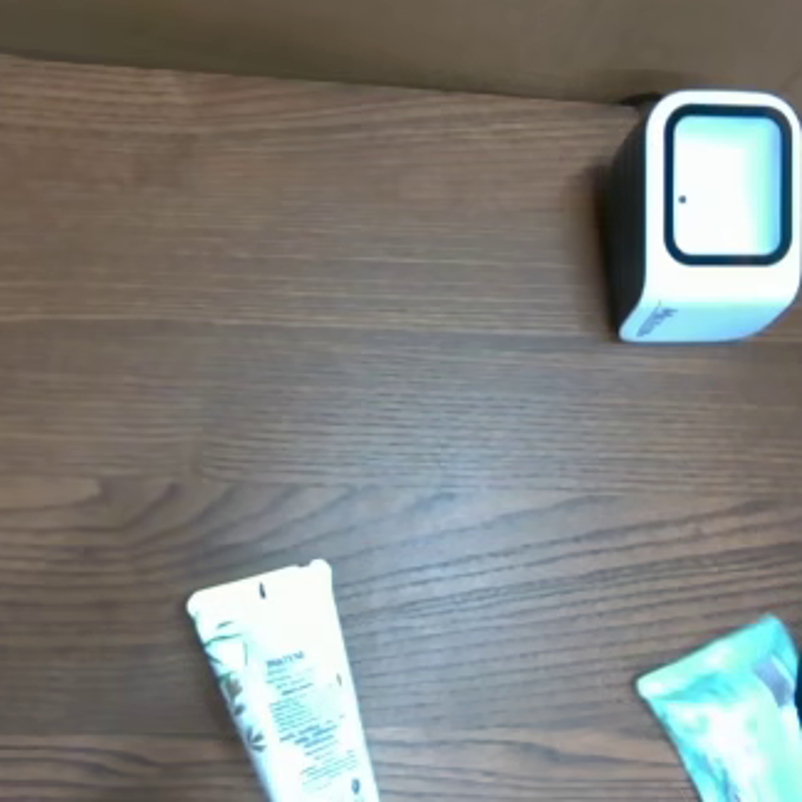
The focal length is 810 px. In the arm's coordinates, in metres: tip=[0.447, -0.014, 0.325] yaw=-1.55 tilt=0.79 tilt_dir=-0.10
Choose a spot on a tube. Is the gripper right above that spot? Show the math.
Tube: at (266, 617)
Where the gripper would land: (282, 634)
Error right in the image ≈ -0.008 m
Error up in the image ≈ 0.007 m
Image right, in the arm's axes = (cos(yaw), sin(yaw)) = (cos(-1.55), sin(-1.55)) = (0.021, -1.000)
Image up, in the arm's axes = (-sin(yaw), cos(yaw)) = (1.000, 0.021)
Move = error right × image right + error up × image up = -0.008 × (0.021, -1.000) + 0.007 × (1.000, 0.021) = (0.007, 0.008) m
New position = tip + move = (0.447, -0.014) + (0.007, 0.008) = (0.454, -0.006) m
Length of the move = √(0.007² + 0.008²) = 0.011 m
Lined up (within 0.02 m)? 0.011 < 0.02, so yes
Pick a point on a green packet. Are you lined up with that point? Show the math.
Green packet: at (721, 694)
Where the gripper would land: (282, 634)
Error right in the image ≈ 0.230 m
Error up in the image ≈ -0.029 m
Image right, in the arm's axes = (cos(yaw), sin(yaw)) = (cos(-1.55), sin(-1.55)) = (0.021, -1.000)
Image up, in the arm's axes = (-sin(yaw), cos(yaw)) = (1.000, 0.021)
Move = error right × image right + error up × image up = 0.230 × (0.021, -1.000) + (-0.029) × (1.000, 0.021) = (-0.024, -0.231) m
New position = tip + move = (0.447, -0.014) + (-0.024, -0.231) = (0.423, -0.245) m
Length of the move = √((-0.024)² + (-0.231)²) = 0.232 m
Lined up (within 0.02 m)? 0.232 ≥ 0.02, so no
